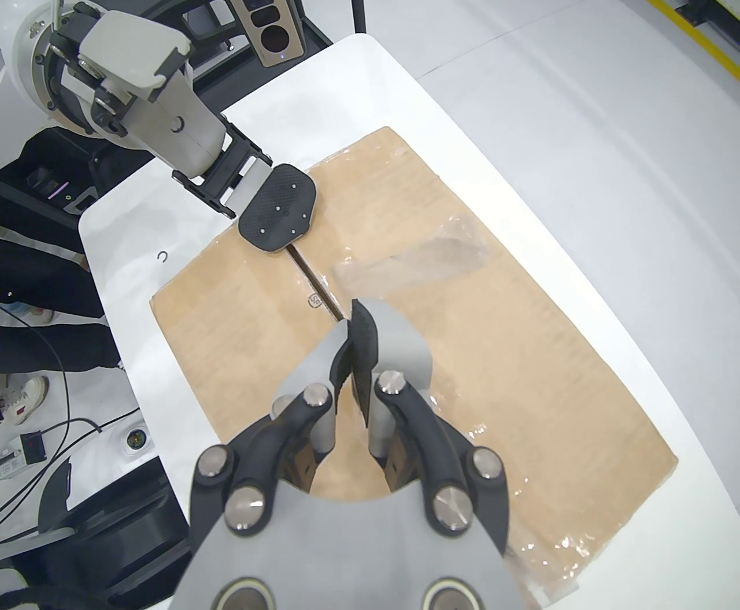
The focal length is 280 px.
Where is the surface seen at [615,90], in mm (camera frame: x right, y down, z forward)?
(1057, -907, 1002)

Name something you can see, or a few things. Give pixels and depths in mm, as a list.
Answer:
- closed cardboard box [490,375]: 175 mm

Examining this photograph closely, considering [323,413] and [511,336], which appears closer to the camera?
[323,413]

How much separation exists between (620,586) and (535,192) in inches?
43.15

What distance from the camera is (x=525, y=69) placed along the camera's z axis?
107.0 centimetres

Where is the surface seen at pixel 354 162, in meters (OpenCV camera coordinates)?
(-0.005, -0.114, 0.214)

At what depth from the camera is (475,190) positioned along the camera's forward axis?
1.214ft

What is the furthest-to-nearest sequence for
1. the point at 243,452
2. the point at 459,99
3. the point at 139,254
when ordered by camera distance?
the point at 459,99 > the point at 139,254 > the point at 243,452

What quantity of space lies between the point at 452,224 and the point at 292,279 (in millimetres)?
122

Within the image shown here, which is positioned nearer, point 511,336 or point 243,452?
point 243,452

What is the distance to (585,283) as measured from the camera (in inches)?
13.05

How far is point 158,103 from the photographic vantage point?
120mm

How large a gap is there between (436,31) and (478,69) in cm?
29.2

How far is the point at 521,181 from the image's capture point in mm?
1007

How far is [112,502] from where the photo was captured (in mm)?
603

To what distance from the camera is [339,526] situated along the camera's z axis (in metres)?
0.057

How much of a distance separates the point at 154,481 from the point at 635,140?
6.237ft

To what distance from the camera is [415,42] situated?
115.9 cm
